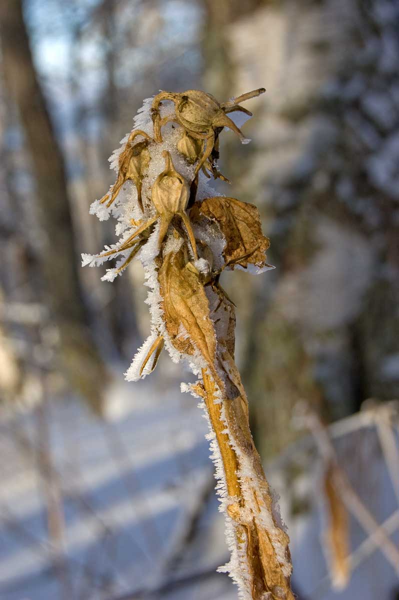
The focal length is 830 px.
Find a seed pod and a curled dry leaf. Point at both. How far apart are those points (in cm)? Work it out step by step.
Seed pod: at (131, 167), depth ≈ 21.2 cm
Curled dry leaf: at (186, 309), depth ≈ 19.9 cm
Gap across the image ≈ 3.9 cm
Depth gap = 21.2 - 19.9 = 1.3 cm
Total distance = √(gap across the image² + depth gap²) = √(3.9² + 1.3²) = 4.1 cm
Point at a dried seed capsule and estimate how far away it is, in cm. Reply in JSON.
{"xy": [200, 116], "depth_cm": 20.7}
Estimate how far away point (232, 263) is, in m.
0.217
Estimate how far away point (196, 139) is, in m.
0.213
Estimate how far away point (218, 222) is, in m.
0.211
